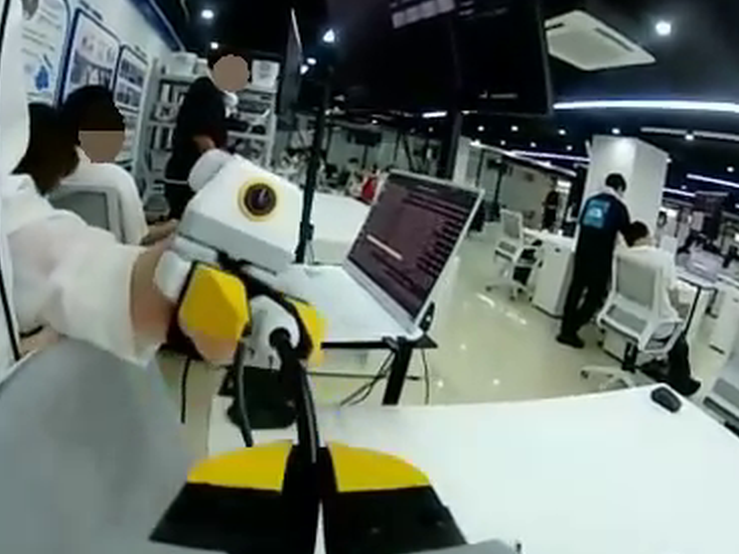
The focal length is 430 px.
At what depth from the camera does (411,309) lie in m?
0.68

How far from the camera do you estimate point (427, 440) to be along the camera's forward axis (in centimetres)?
64.6

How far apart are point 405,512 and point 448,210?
635 mm

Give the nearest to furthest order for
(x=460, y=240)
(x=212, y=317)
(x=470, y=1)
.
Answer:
(x=212, y=317) < (x=470, y=1) < (x=460, y=240)

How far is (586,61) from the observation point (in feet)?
10.71

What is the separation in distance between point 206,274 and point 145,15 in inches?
173.97

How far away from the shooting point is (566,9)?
2.42 meters

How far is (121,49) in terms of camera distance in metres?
2.76

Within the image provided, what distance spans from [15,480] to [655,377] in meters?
3.63

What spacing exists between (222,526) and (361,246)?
0.85 meters

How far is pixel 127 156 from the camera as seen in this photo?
378.0 centimetres

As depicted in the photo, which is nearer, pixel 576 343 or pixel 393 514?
pixel 393 514

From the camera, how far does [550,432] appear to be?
717 millimetres

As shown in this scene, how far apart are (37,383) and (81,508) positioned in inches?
4.06

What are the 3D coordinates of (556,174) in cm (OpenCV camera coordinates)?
(282.9, -147.8, 578.1)

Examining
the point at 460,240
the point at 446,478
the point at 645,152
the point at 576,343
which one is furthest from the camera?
the point at 645,152

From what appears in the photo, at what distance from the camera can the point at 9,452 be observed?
176 mm

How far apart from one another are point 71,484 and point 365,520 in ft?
0.94

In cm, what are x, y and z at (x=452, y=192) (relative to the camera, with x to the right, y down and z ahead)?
(13.8, -13.8, 68.5)

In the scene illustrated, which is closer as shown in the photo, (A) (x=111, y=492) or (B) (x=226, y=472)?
(B) (x=226, y=472)

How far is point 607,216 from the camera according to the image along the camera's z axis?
316.3 centimetres

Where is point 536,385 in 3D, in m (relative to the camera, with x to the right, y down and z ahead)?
(1.150, 0.739, 2.676)

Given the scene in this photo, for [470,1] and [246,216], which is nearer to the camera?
[246,216]
